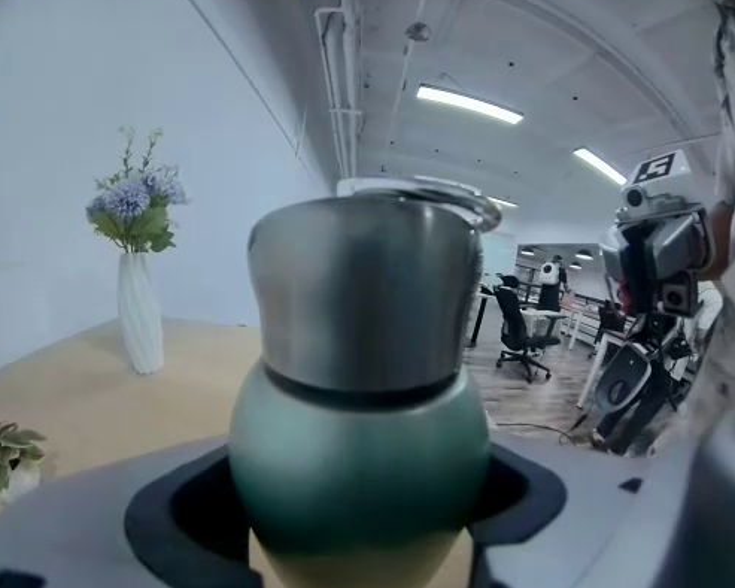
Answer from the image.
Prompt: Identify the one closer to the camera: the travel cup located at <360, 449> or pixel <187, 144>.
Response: the travel cup located at <360, 449>

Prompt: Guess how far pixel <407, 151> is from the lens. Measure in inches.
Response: 199.6 inches

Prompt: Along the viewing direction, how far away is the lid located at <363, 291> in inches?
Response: 2.5 inches

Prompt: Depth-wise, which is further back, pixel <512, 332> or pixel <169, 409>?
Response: pixel <512, 332>

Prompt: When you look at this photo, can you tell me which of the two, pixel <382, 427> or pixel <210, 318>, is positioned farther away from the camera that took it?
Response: pixel <210, 318>

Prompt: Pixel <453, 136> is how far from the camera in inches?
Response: 168.3 inches

